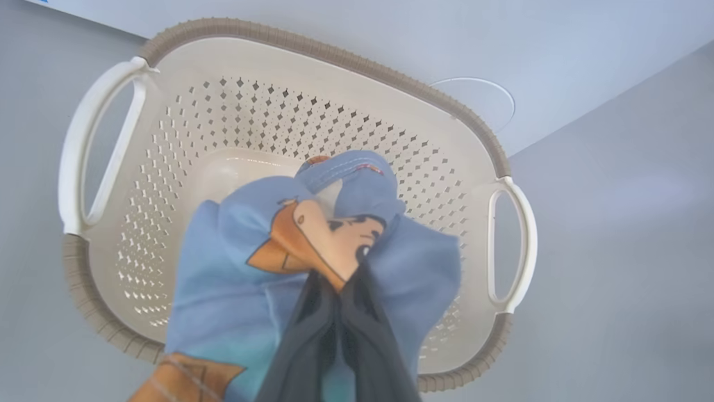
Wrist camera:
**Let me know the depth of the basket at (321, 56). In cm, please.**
Approximately 25.3 centimetres

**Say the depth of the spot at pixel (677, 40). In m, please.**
Approximately 0.245 metres

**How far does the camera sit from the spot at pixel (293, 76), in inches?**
Approximately 10.5 inches

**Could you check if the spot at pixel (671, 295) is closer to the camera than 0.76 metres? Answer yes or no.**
Yes

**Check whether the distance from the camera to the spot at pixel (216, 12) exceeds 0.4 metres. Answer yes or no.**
No

